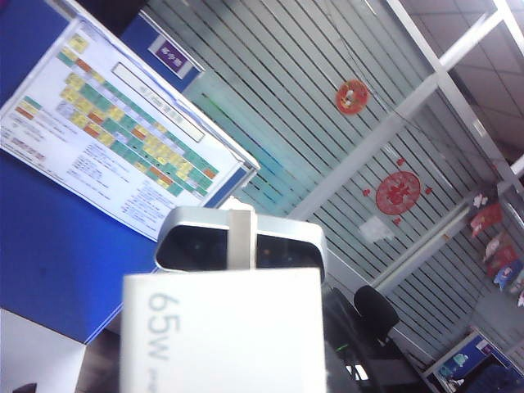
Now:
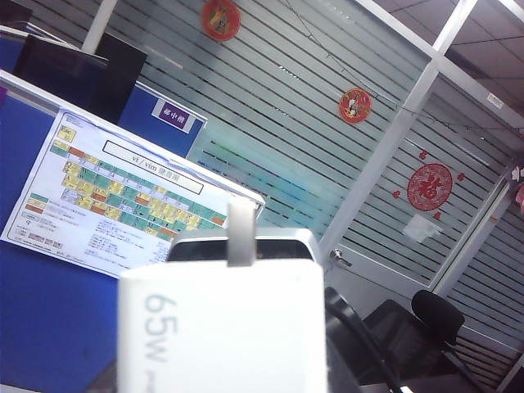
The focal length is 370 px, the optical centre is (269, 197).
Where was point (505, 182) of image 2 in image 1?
[466, 205]
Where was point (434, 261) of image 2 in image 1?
[382, 262]
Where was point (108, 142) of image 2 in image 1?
[119, 64]
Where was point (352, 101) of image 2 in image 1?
[350, 91]
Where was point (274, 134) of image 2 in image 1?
[265, 102]
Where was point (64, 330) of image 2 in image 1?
[26, 245]
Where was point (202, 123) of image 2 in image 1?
[198, 72]
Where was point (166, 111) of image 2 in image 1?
[164, 50]
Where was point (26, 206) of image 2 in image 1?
[16, 108]
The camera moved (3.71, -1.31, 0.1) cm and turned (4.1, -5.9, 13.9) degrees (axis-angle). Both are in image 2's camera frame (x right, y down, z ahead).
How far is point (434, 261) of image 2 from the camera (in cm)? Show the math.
Same point in image 1: (382, 262)
Lens distortion: small
Without the rotation = (382, 262) rotated by (-4.1, 5.9, -13.9) degrees = (443, 257)
Parallax in x = 443 - 434 = 9 px, too small to triangulate
Depth by eye ~ 133.9 cm
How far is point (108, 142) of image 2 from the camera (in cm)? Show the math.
Same point in image 1: (119, 64)
Lens distortion: small
Without the rotation = (119, 64) rotated by (-4.1, 5.9, -13.9) degrees = (141, 130)
Parallax in x = 141 - 108 = 33 px
Pixels from centre = 141 - 269 = -128 px
Depth = (focal length * move right - pixels from centre * move ahead) / parallax = (370 * 3.71 - (-128) * 0.1) / 33 = (1372.7 - (-12.8)) / 33 = 1385.5 / 33 = 42.0 cm
